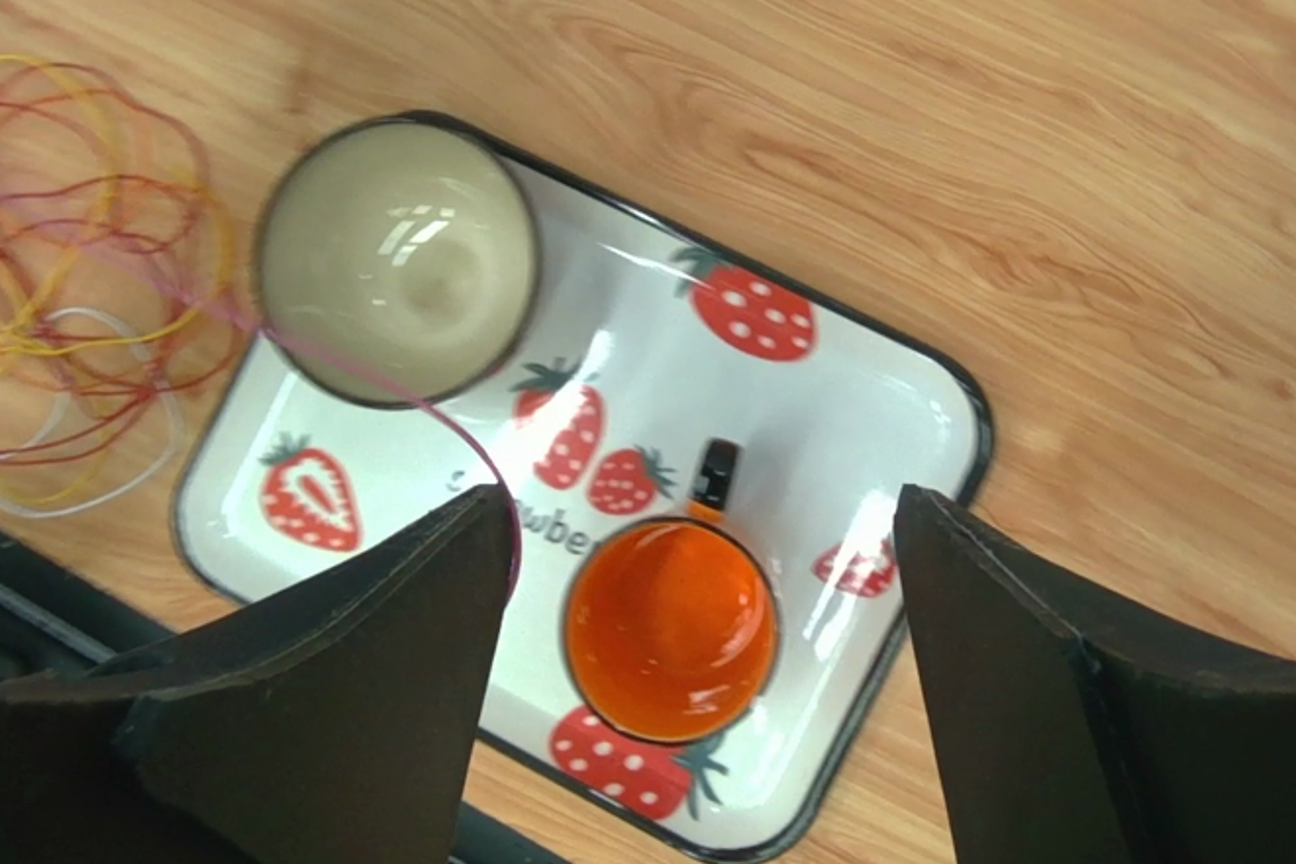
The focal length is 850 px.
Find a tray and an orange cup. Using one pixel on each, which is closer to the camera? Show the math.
Tray: at (881, 400), depth ≈ 41.4 cm
Orange cup: at (671, 625), depth ≈ 37.2 cm
Depths: 37.2 < 41.4
Closer: orange cup
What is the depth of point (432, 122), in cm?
37.0
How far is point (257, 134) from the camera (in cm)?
45.0
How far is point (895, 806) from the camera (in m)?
0.409
